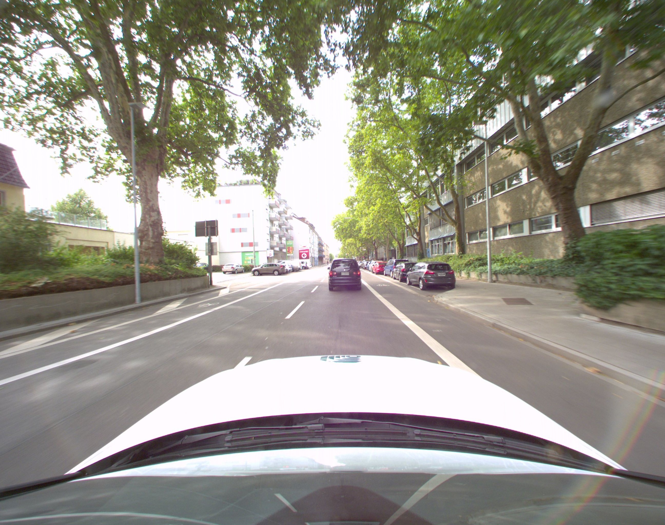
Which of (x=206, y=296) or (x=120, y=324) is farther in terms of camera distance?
(x=206, y=296)

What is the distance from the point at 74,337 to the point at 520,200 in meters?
24.7

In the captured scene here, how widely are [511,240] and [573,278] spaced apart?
1685 centimetres

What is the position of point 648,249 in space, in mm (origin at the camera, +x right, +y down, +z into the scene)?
(5361, -202, 4289)

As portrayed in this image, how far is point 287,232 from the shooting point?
6875 cm

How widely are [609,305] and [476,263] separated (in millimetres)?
11725

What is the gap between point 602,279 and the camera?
4.87 m

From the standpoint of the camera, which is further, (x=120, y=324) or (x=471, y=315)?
(x=120, y=324)

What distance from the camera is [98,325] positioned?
7549mm

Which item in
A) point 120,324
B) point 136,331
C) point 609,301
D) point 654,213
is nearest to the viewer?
point 609,301

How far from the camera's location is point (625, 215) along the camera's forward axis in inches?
475

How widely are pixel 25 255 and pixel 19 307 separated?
3000mm

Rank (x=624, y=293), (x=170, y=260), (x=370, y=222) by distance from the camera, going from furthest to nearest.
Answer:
(x=370, y=222), (x=170, y=260), (x=624, y=293)

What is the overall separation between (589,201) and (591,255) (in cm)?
1231

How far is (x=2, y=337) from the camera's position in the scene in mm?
6303

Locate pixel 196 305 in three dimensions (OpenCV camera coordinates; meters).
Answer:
(-5.97, 1.85, 10.56)

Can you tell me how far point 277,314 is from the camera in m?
7.70

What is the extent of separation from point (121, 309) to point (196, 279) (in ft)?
19.1

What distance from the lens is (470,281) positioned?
14587 millimetres

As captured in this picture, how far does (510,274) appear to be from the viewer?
12202 mm

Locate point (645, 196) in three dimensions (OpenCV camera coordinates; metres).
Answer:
(13.89, -2.86, 11.19)

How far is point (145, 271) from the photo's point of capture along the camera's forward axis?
12.1 m

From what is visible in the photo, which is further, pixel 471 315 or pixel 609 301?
pixel 471 315
